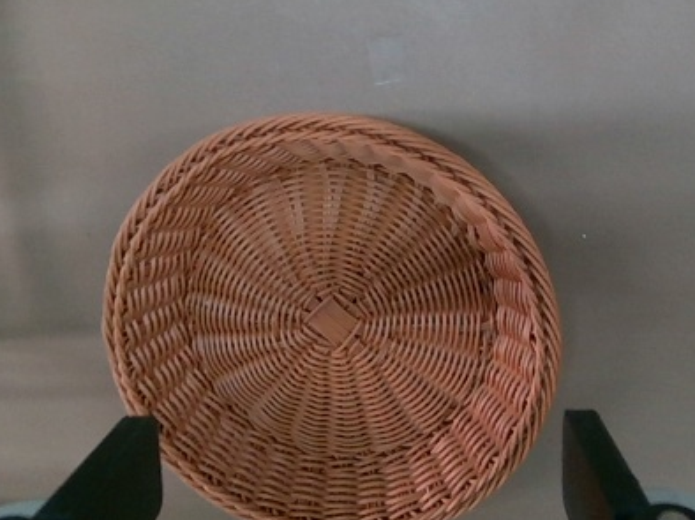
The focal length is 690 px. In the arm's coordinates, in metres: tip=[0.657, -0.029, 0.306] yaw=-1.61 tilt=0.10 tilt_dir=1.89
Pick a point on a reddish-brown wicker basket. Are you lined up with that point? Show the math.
Reddish-brown wicker basket: pixel (334, 316)
Spot straight below the gripper: (425, 174)
Gap right in the image ~ -0.066 m
Gap up in the image ~ -0.109 m
Image right, in the arm's axes = (cos(yaw), sin(yaw)) = (cos(-1.61), sin(-1.61)) = (-0.039, -0.999)
Image up, in the arm's axes = (-sin(yaw), cos(yaw)) = (0.999, -0.039)
Move = gap right * image right + gap up * image up = -0.066 * (-0.039, -0.999) + (-0.109) * (0.999, -0.039) = (-0.106, 0.070) m
Target = tip + move = (0.657, -0.029) + (-0.106, 0.070) = (0.551, 0.041) m
Length of the move = sqrt((-0.106)**2 + 0.070**2) = 0.127 m
Lined up (within 0.02 m)? 0.127 >= 0.02, so no
